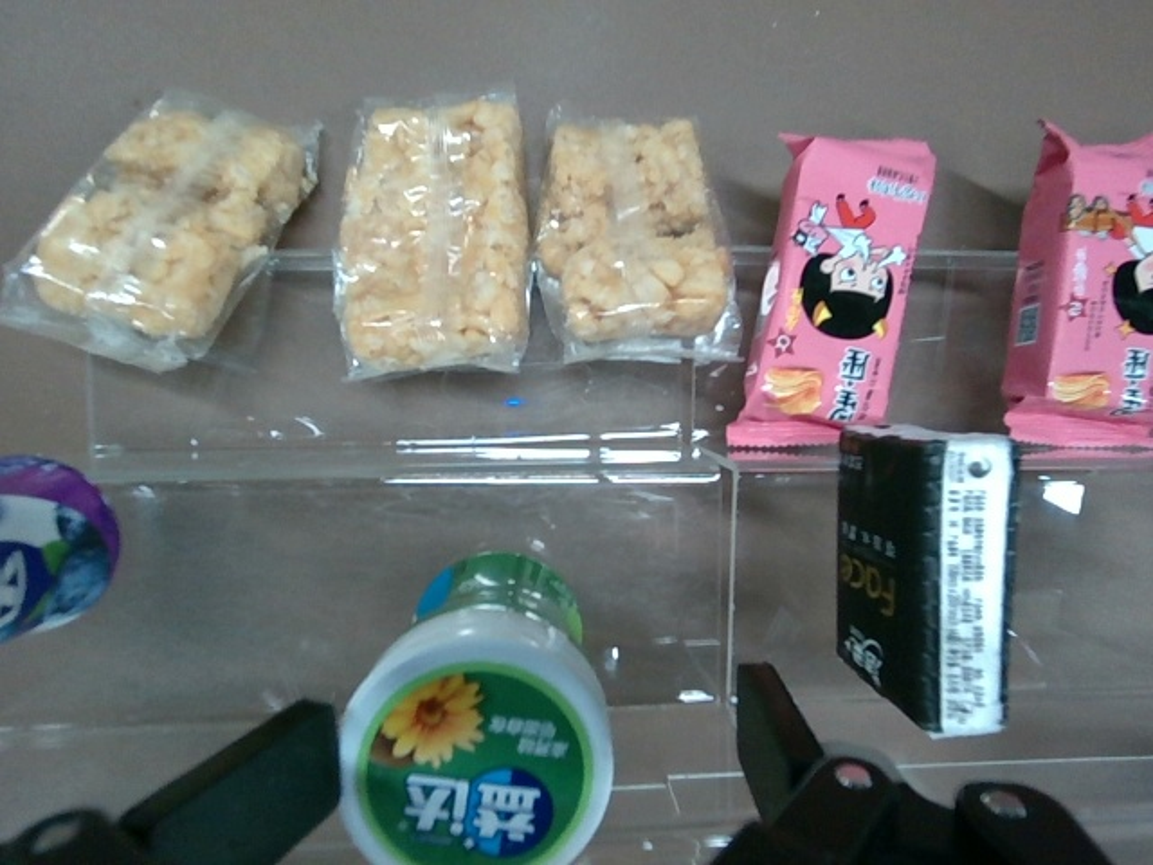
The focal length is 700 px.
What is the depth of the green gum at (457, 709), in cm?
13.9
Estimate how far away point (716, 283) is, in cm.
24.8
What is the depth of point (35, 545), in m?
0.171
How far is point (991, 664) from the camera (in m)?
0.170
